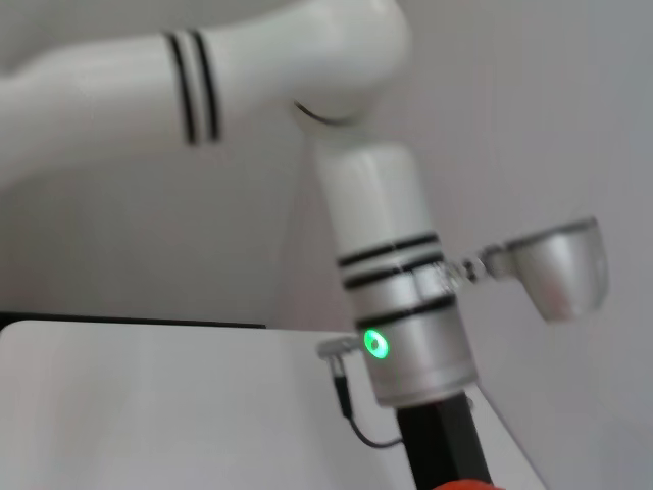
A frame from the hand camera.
Tell me if the spot at pixel [360, 212] is farther away than the spot at pixel [504, 417]. Return JSON.
Answer: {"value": false}
Along the camera's depth axis, how much farther is the spot at pixel [631, 221] than the spot at pixel [93, 92]? Measure in centimeters. Return JSON.
Answer: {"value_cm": 24.9}
The spot at pixel [189, 462] is how far from the camera? Measure in centimeters. Return JSON.
Answer: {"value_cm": 57.8}
Judging from the image, how far is the spot at pixel [360, 212] from the spot at pixel [316, 61]? Measure in centimeters. Return JSON.
Answer: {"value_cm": 9.1}
